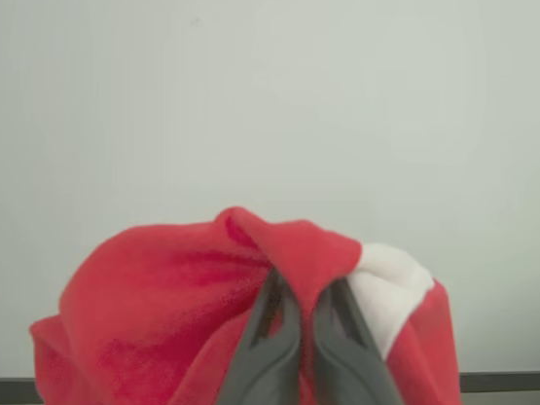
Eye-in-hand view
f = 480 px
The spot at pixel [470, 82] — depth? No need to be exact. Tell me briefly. Approximately 0.54 m.
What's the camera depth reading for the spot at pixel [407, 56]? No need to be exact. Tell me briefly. Around 0.52 m.
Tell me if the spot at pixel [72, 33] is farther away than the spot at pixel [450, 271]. No.
